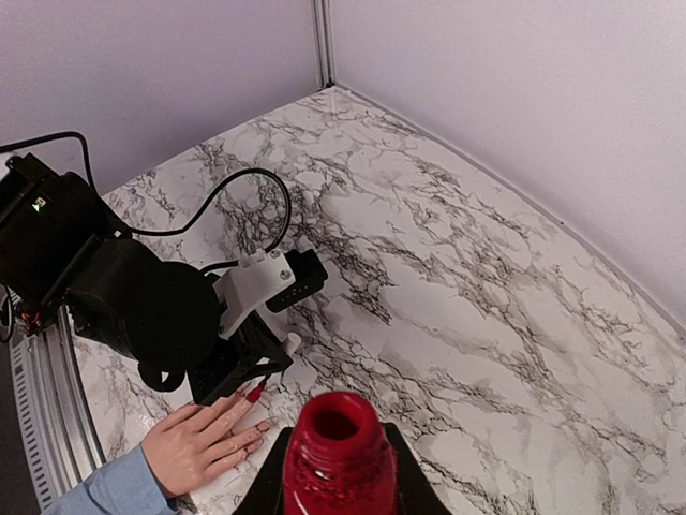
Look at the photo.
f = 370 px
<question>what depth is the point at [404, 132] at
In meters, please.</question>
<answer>0.687</answer>
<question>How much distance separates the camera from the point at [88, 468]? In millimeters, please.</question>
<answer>326</answer>
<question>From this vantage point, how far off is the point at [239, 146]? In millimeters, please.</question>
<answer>700</answer>
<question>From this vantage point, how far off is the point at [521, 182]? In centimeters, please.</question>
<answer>56.8</answer>
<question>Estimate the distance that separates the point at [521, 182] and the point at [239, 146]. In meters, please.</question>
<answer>0.532</answer>
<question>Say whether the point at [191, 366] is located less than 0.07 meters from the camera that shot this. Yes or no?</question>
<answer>No.</answer>
